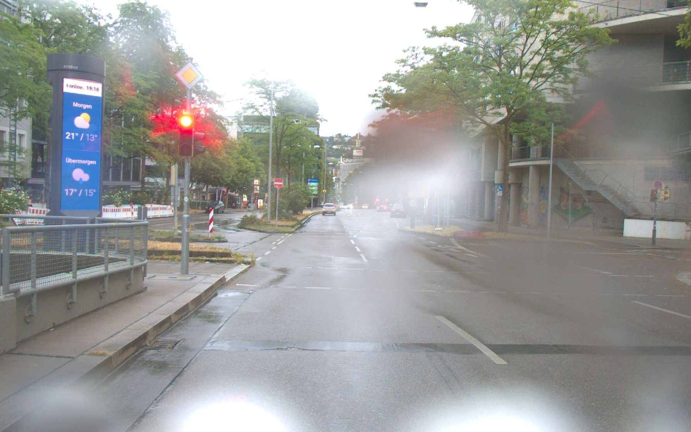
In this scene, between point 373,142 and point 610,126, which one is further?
point 610,126

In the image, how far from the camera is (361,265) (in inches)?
682

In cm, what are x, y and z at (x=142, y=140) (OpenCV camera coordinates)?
(-1761, -622, 5440)

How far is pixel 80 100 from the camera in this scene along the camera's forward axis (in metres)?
16.4

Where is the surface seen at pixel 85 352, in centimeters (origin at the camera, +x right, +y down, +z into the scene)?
(-252, 125, 607)

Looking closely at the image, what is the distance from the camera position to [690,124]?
4219 cm

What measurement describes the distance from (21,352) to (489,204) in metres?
63.8

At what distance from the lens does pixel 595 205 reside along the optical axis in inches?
1670

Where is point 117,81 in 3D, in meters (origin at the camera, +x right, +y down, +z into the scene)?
(-18.79, -10.58, 51.41)

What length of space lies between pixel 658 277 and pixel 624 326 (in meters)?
8.37

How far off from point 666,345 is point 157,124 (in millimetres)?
59652

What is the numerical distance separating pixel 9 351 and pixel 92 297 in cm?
224

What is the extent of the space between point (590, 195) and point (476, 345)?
38576 mm

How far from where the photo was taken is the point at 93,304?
26.3 ft

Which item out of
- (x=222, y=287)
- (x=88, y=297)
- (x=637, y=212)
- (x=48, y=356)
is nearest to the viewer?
(x=48, y=356)

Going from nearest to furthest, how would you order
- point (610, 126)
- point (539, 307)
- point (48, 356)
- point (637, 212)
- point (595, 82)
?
point (48, 356)
point (539, 307)
point (637, 212)
point (595, 82)
point (610, 126)

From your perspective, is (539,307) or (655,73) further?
(655,73)

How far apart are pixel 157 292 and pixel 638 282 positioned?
10.9 m

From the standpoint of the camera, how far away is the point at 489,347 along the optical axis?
7.21 meters

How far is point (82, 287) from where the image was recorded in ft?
25.4

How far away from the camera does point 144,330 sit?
722 centimetres

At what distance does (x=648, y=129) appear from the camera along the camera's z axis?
49431 mm

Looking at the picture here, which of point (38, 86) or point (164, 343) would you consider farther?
point (38, 86)
